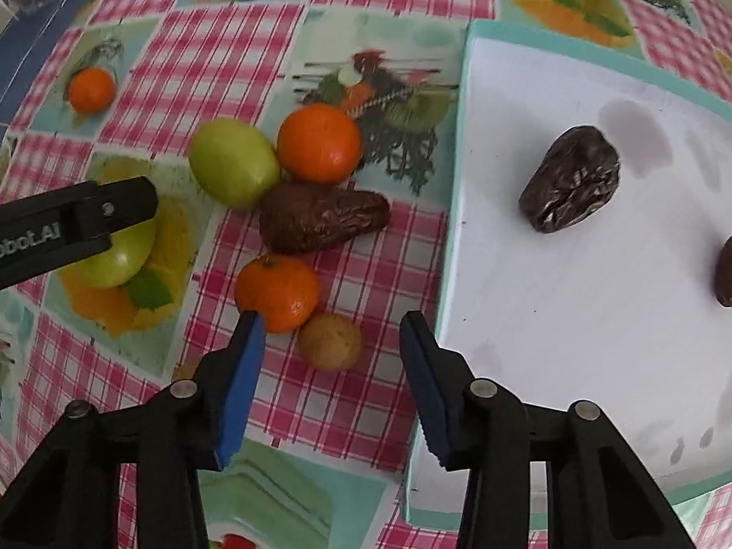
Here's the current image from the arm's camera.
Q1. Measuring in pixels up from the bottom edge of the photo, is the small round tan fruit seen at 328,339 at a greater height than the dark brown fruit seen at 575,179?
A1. No.

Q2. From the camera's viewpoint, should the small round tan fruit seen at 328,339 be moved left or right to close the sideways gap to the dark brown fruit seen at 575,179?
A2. Right.

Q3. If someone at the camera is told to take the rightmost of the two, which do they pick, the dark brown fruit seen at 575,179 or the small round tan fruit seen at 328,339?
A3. The dark brown fruit.

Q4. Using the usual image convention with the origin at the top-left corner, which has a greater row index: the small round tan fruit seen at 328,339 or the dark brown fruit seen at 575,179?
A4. The small round tan fruit.

